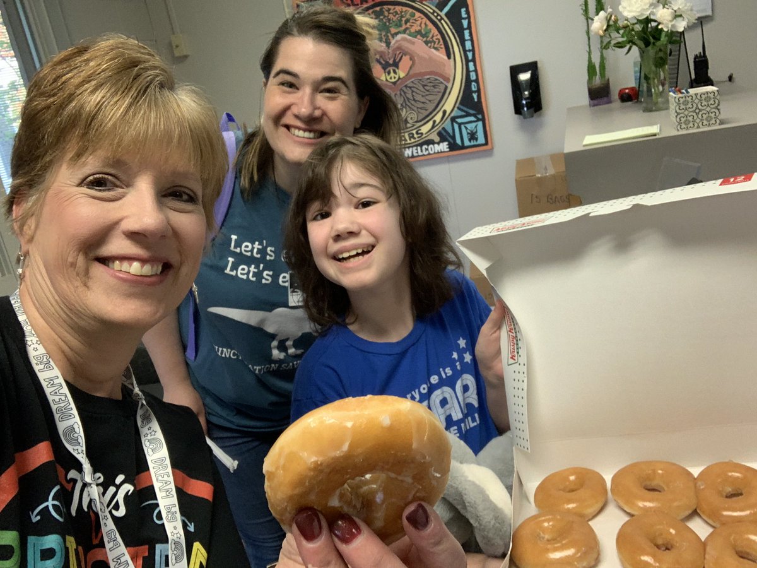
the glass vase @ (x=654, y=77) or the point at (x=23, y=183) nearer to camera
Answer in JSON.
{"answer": "point at (x=23, y=183)"}

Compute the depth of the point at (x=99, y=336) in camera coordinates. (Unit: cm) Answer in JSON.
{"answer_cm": 170}

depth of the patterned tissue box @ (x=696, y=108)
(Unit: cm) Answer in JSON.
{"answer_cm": 218}

